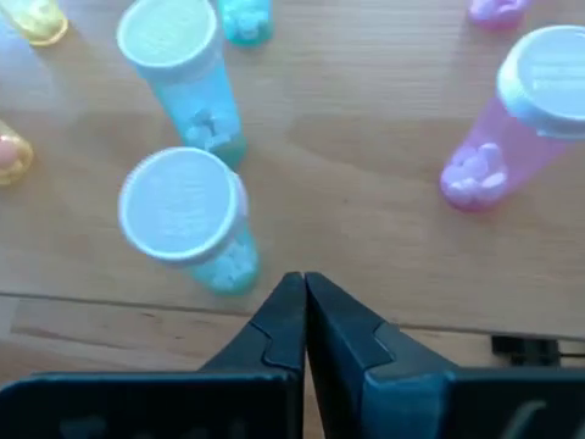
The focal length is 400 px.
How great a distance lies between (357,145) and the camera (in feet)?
0.52

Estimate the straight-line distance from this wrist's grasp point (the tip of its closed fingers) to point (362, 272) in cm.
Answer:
3.7

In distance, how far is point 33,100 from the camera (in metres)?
0.17

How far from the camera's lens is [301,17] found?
182 millimetres

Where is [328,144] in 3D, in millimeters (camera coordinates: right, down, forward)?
(14, -30, 158)

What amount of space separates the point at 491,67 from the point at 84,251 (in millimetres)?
180

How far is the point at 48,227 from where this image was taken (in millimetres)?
150

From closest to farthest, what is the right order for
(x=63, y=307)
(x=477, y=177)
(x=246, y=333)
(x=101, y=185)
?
1. (x=246, y=333)
2. (x=477, y=177)
3. (x=101, y=185)
4. (x=63, y=307)

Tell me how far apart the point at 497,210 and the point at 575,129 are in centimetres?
5.8

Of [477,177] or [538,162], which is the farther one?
[477,177]

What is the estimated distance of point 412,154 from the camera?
0.15 meters

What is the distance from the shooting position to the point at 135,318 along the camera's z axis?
0.940 ft

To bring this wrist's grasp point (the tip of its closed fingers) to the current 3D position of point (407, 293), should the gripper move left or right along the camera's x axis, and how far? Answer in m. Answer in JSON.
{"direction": "right", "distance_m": 0.035}

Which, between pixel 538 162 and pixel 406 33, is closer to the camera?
pixel 538 162

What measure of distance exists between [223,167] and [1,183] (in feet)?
0.41

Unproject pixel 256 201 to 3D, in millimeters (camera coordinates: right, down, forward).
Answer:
(-14, -7, 151)

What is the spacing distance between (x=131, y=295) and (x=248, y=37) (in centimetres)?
11.9

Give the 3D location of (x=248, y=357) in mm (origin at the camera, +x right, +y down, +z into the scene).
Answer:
(-7, 21, 61)

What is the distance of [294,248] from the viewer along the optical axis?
144 mm

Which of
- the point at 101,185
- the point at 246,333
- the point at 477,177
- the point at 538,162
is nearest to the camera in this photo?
the point at 246,333

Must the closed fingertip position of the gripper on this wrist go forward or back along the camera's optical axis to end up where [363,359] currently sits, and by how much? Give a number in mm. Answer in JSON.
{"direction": "back", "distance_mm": 47}

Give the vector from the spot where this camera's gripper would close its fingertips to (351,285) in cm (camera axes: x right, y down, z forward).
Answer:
(1.6, 0.4, 2.9)

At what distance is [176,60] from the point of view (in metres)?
0.10

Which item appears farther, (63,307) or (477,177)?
(63,307)

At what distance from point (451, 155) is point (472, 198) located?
0.072 ft

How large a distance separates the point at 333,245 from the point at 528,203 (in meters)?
0.07

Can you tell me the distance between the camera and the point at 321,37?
17.7 centimetres
